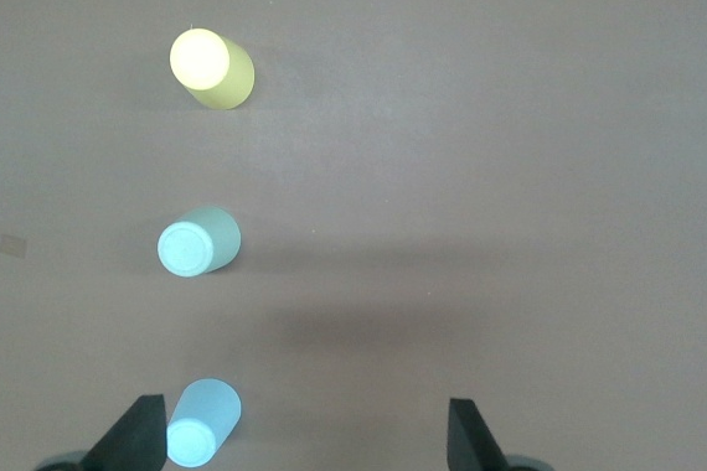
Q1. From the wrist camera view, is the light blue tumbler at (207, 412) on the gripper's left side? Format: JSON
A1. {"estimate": true}

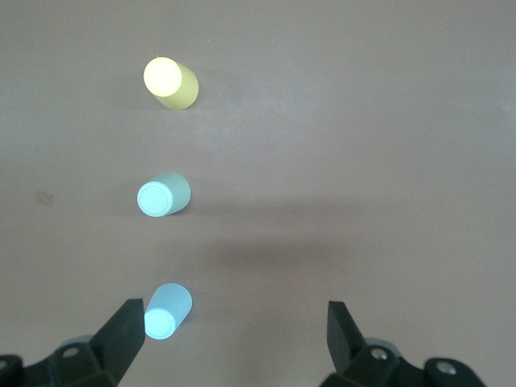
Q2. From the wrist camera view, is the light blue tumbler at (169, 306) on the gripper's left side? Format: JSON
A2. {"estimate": true}

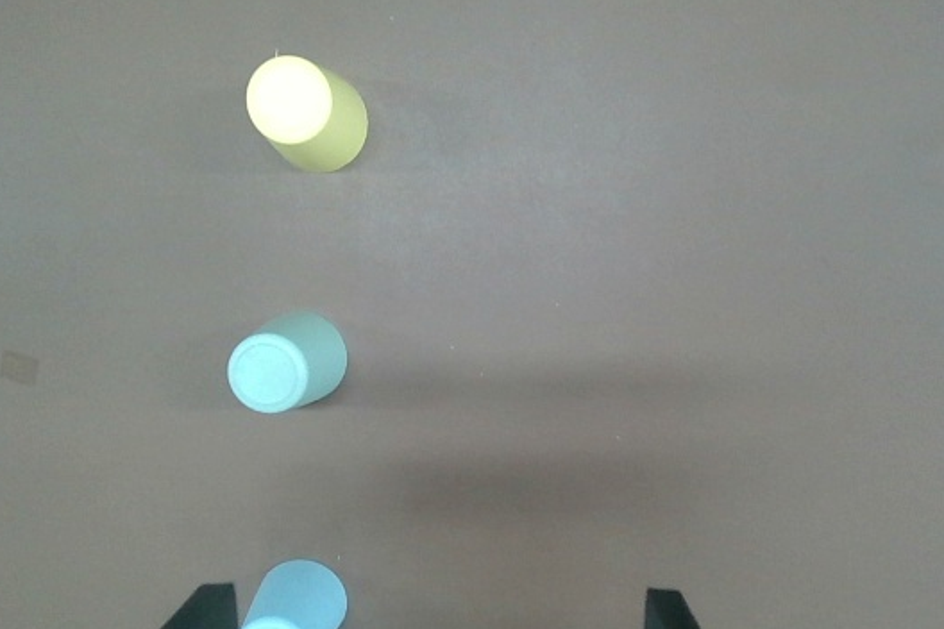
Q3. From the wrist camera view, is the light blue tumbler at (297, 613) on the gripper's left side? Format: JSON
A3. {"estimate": true}

